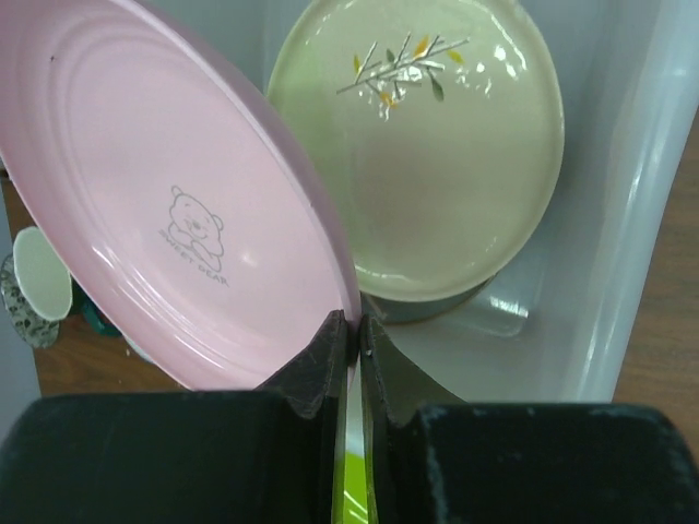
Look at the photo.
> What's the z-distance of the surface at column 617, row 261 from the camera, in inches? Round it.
Its depth is about 6 inches.
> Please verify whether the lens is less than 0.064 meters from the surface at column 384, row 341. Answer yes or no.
No.
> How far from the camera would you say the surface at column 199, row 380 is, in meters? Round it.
0.23 meters, roughly.
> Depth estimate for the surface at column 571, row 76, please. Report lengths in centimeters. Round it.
It's about 26 centimeters away.
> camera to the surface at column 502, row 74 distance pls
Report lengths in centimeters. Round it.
It's 23 centimeters away.
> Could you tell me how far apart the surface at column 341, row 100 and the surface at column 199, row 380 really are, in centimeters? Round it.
~19 centimeters
